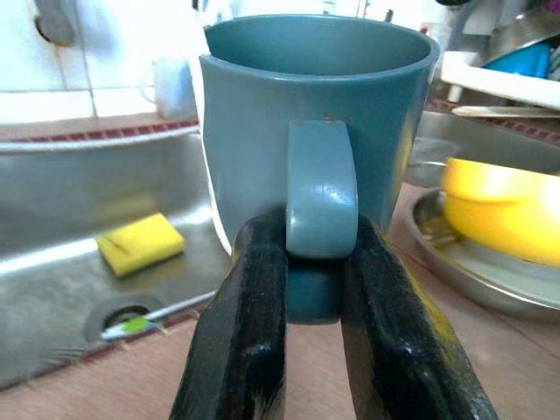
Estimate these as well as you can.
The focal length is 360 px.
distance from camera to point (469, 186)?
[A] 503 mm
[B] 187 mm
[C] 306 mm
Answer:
B
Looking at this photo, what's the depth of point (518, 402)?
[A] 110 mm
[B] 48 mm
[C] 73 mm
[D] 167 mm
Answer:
D
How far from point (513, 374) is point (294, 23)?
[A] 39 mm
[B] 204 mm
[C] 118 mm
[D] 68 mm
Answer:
B
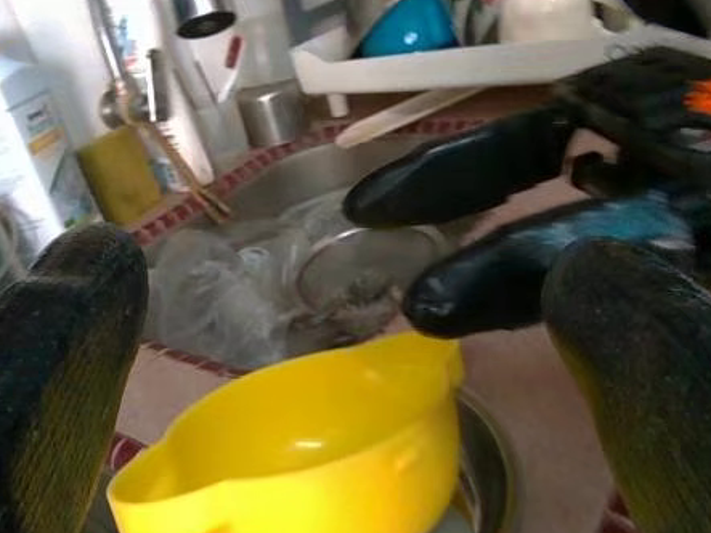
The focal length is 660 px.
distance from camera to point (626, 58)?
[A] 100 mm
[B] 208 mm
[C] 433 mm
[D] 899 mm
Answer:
B
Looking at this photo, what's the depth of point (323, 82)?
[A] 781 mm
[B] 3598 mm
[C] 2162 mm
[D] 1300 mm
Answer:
A
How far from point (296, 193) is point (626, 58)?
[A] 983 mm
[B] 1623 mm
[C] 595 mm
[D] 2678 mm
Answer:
C
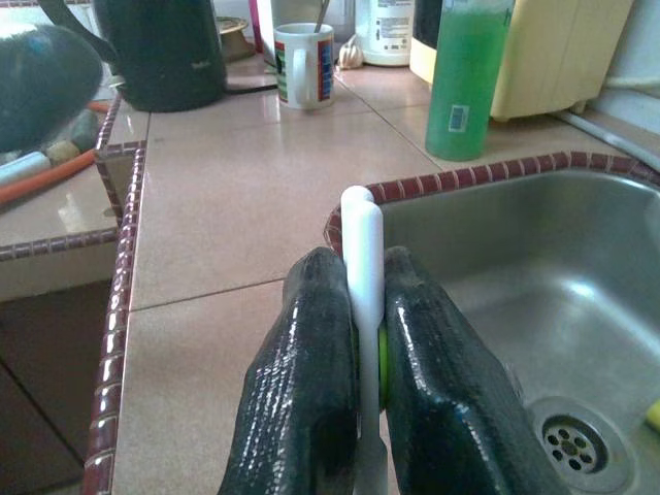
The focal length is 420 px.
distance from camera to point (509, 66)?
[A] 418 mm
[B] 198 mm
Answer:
A
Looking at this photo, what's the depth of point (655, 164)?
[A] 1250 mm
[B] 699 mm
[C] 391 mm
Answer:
C
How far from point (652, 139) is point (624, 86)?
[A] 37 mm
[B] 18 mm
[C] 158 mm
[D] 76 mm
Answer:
D
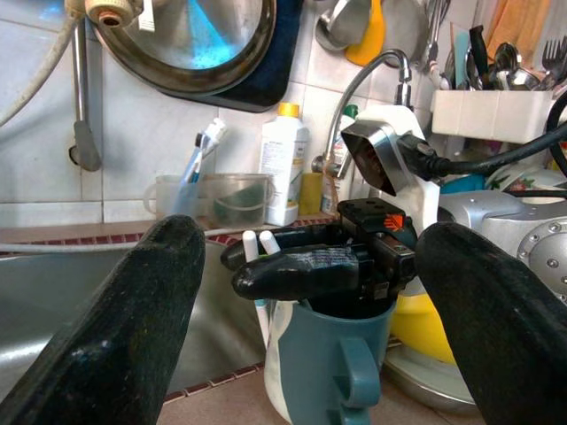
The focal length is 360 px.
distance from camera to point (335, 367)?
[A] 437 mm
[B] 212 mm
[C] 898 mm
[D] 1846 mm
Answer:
B
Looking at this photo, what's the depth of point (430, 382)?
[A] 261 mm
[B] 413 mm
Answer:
A
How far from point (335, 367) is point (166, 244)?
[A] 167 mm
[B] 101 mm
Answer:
A
